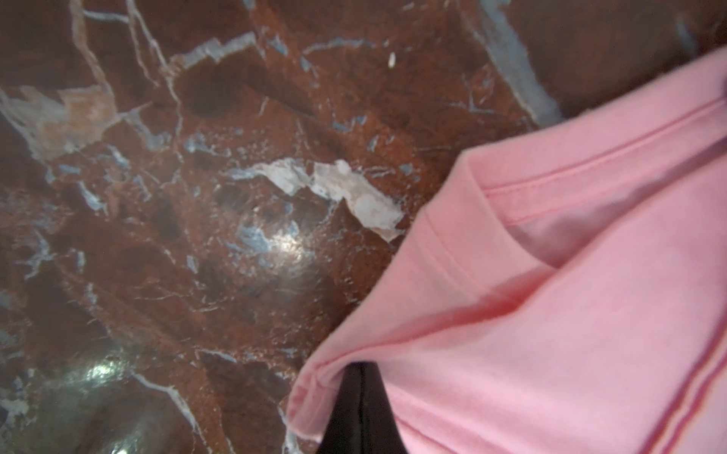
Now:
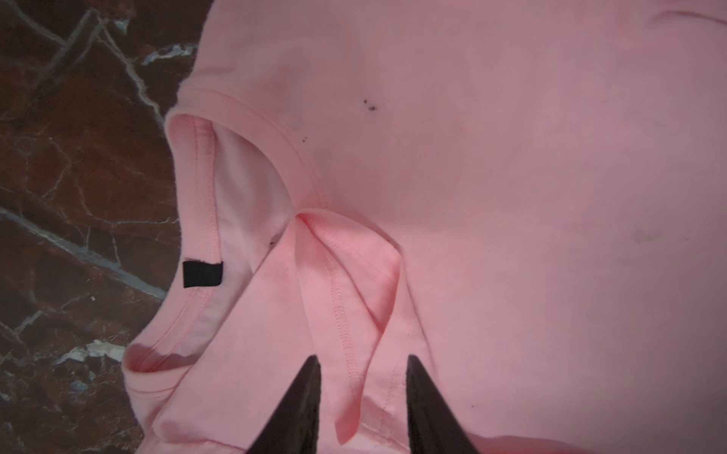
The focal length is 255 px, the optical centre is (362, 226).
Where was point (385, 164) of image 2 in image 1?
out of view
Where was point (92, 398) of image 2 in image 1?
[267, 274]
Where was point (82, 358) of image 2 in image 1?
[291, 187]
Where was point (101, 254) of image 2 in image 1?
out of view
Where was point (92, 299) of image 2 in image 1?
[386, 62]
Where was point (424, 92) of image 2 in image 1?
out of view
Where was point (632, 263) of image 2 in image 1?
out of view
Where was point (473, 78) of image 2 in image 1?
out of view
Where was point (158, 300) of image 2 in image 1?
[527, 132]
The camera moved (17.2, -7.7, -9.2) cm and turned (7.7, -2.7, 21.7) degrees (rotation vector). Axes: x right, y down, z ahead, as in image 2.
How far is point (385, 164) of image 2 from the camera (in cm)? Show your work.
In image 1: out of view, so can't triangulate
Estimated depth ≈ 14.7 cm
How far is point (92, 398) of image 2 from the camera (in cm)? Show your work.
In image 1: (267, 274)
Lens distortion: small, but non-square pixels can throw off triangulation
Estimated depth ≈ 18.0 cm
